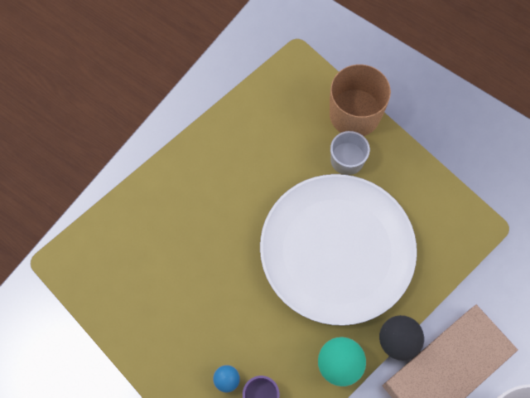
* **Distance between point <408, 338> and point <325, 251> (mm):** 126 mm
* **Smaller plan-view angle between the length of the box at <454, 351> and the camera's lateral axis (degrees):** 39°
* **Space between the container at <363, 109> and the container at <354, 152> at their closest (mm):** 5 mm
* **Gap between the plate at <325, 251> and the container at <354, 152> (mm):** 5 mm
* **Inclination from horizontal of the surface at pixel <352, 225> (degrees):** 0°
